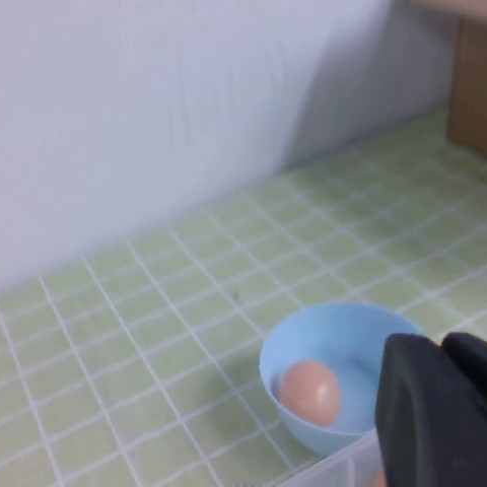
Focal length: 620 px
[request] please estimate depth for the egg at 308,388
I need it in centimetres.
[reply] ~42.6 centimetres.
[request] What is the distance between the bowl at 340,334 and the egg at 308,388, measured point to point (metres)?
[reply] ~0.067 metres.
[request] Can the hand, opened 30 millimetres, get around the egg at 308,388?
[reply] No.
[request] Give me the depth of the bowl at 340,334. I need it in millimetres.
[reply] ~475 millimetres.
